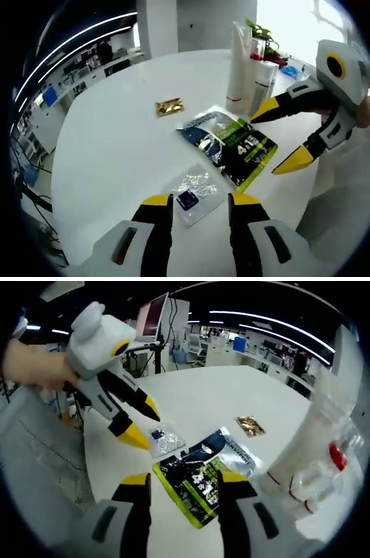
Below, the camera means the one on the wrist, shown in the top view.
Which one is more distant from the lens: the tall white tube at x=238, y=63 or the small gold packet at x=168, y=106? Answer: The small gold packet sits farther back.
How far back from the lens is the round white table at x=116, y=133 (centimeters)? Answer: It's about 22.4 cm away.
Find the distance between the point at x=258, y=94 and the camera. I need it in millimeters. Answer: Somewhere near 194 mm.
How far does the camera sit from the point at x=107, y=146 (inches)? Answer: That's 7.9 in.
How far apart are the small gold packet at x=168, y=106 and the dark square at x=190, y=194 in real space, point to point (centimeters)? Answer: I get 20.3 cm.
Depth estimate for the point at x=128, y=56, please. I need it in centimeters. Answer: Roughly 182.6 cm from the viewpoint.
